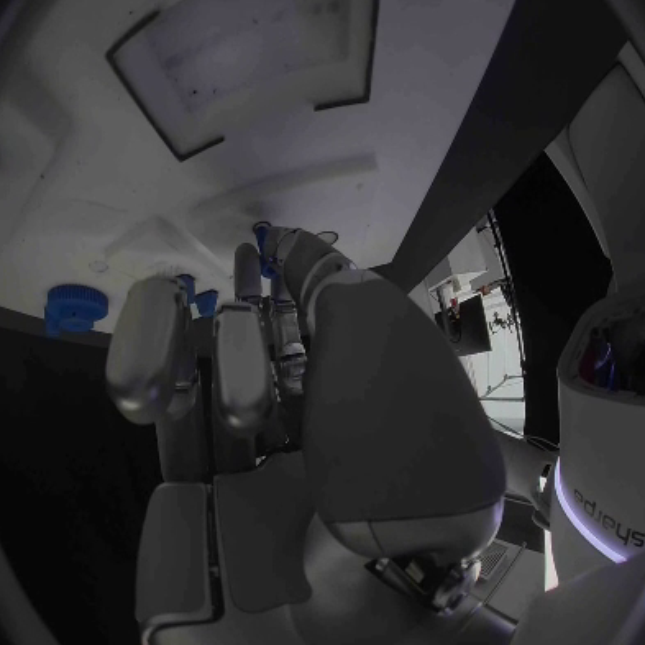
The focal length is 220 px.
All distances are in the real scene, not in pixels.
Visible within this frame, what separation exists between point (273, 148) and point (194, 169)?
3.8 centimetres

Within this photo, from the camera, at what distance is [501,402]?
2.744 meters

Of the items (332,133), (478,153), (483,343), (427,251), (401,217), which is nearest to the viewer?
(332,133)

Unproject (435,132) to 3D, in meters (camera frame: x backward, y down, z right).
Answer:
(-0.093, -0.082, 0.061)

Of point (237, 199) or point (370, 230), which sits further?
point (370, 230)

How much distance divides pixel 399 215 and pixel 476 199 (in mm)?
83

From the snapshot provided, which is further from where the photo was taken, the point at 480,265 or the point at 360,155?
the point at 480,265

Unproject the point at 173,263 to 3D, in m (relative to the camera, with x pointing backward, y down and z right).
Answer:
(-0.138, -0.034, -0.109)

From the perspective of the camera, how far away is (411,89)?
70 mm

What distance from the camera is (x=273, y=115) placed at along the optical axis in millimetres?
59

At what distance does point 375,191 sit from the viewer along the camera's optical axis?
0.413ft

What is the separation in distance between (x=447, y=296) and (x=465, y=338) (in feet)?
1.008

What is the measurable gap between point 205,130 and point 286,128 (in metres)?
0.039

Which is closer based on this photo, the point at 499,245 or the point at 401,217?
the point at 401,217

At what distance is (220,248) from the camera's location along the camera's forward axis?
13.9 cm

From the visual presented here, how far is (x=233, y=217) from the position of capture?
0.376ft

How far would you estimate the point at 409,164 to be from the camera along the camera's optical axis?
0.115 meters

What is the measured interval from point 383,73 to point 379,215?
0.101 m

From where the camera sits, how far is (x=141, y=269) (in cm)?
12.9

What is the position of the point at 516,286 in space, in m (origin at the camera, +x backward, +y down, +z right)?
(-0.948, -0.157, 1.082)

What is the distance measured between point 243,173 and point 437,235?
210 millimetres

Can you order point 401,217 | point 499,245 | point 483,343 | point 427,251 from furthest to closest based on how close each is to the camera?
point 483,343 > point 499,245 > point 427,251 > point 401,217

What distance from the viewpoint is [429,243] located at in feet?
0.783
